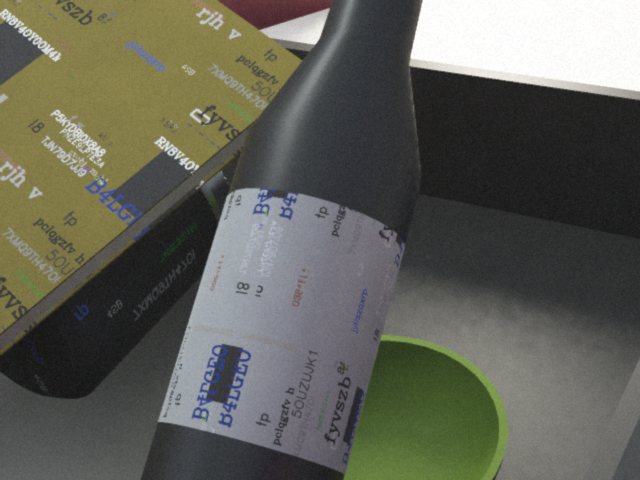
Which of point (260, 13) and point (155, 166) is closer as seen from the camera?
point (155, 166)

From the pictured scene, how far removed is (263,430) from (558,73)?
0.386 meters

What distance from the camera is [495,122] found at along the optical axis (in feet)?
1.668

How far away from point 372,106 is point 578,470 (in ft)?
0.515

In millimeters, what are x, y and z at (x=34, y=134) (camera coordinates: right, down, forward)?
(-114, -42, 446)

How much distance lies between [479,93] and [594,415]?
15.7 centimetres

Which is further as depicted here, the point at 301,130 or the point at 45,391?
the point at 45,391

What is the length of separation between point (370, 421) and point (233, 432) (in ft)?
0.401

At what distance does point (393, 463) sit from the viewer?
0.414 m

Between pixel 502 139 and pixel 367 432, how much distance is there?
0.160 metres

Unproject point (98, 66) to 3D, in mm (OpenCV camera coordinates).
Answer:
(-91, -72, 462)

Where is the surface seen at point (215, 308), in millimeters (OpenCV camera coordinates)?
(-31, 21, 336)

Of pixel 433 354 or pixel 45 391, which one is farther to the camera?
pixel 45 391

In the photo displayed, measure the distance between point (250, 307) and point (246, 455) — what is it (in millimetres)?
43

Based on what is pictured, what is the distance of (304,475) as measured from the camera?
322mm

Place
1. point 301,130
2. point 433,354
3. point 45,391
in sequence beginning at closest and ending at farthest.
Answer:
1. point 301,130
2. point 433,354
3. point 45,391

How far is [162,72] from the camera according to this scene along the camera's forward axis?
0.457m

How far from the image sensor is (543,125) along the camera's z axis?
19.54 inches

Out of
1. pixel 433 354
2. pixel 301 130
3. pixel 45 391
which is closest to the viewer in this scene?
pixel 301 130

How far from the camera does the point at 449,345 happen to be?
1.532ft

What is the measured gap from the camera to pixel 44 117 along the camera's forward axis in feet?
1.477

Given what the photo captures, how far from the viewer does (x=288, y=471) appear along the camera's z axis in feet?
1.048

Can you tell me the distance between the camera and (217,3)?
47.4 cm
